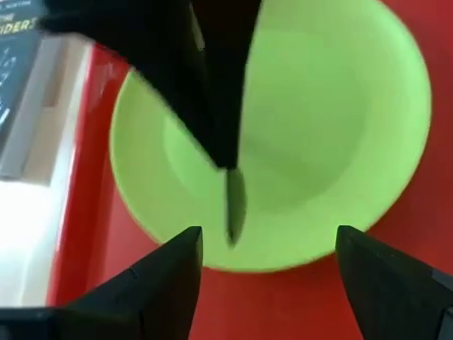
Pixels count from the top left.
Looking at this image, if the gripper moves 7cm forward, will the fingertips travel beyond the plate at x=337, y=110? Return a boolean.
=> False
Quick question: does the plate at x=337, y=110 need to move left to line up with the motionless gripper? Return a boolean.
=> True
